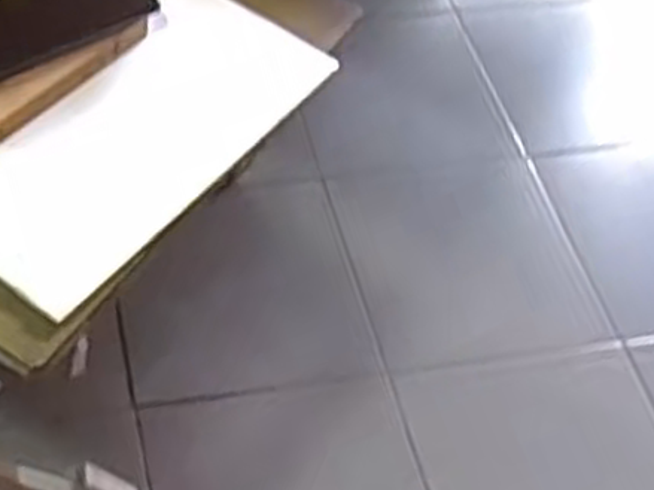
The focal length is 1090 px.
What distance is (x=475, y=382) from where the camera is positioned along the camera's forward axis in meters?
1.92

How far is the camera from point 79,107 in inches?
29.18

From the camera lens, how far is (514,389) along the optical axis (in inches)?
74.15

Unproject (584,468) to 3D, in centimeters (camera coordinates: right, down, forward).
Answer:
(41.1, 35.8, 184.4)

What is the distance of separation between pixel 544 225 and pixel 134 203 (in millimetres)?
1367

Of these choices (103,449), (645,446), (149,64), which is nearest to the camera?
(149,64)

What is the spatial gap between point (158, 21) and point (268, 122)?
12.6 cm

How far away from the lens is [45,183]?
697 mm

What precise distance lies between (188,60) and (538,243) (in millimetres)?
1292

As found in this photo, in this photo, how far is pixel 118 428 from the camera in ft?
5.31

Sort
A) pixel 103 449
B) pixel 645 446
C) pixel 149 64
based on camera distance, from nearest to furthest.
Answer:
1. pixel 149 64
2. pixel 103 449
3. pixel 645 446

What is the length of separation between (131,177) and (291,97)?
13.3 cm

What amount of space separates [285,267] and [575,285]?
53.0 cm

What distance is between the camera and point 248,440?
1683mm

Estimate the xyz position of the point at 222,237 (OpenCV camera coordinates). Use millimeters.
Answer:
(-165, -12, 1714)

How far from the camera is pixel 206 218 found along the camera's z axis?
1.71 metres

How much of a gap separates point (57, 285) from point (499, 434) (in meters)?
1.36

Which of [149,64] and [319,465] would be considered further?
[319,465]

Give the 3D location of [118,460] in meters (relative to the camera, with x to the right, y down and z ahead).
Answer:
(-0.311, 0.321, 1.614)

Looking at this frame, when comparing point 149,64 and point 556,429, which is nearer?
point 149,64

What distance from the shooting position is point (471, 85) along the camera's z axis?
2213 mm

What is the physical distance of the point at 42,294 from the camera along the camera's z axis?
0.65 m
